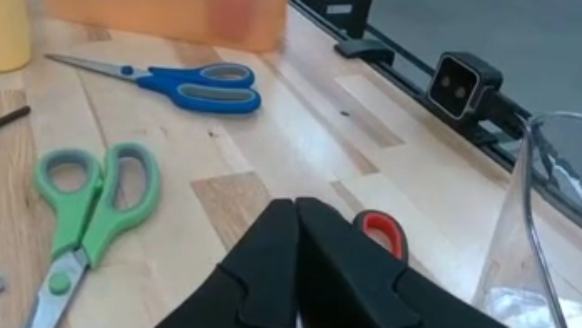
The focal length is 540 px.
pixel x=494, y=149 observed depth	0.441 metres
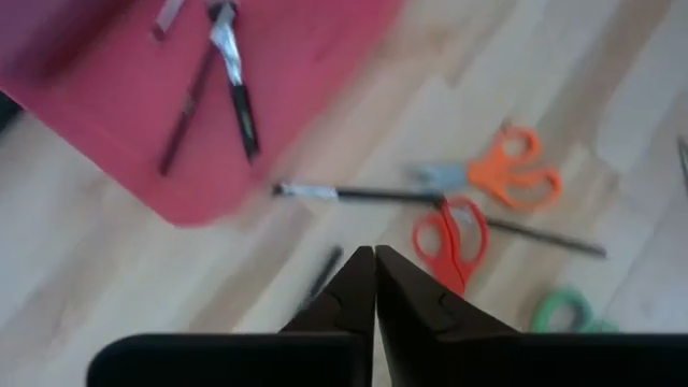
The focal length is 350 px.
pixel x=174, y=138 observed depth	0.264 metres
